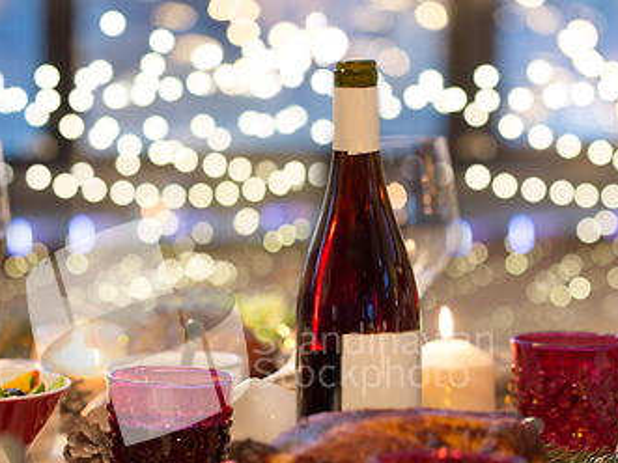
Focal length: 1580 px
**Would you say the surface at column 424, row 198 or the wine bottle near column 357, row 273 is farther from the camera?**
the surface at column 424, row 198

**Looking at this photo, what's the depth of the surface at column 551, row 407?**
1.199 metres

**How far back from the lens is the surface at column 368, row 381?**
1.116 metres

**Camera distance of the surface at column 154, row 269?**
1.107 metres

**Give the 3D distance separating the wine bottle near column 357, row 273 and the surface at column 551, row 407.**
0.179 metres

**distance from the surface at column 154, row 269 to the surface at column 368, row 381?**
0.170 metres

